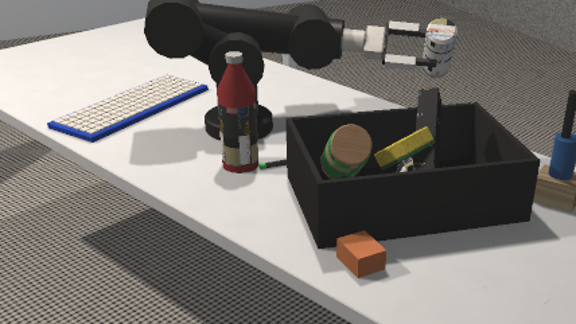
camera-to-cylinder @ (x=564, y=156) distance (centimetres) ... 123.1
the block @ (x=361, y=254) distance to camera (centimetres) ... 108.2
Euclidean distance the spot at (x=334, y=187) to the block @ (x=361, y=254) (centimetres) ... 11.3
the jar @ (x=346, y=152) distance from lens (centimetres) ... 120.6
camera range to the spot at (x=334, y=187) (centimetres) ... 111.7
